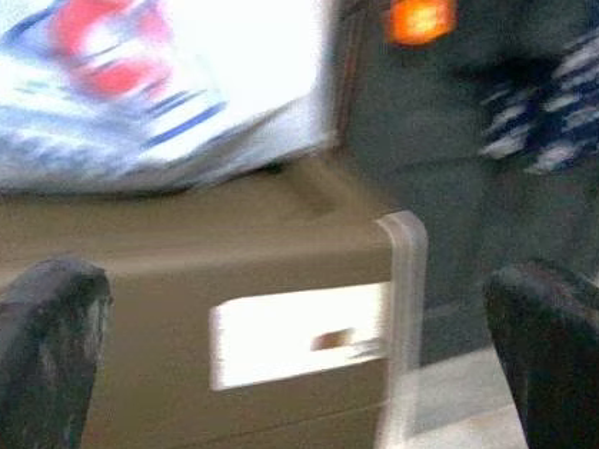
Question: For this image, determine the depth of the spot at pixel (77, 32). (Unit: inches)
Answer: Approx. 12.2 in.

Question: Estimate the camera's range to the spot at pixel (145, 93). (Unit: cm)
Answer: Approx. 32.5 cm.

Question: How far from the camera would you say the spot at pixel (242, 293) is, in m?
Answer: Approx. 0.305 m.

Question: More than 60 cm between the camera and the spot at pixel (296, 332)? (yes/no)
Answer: No.

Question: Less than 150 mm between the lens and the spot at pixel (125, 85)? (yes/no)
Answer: No.

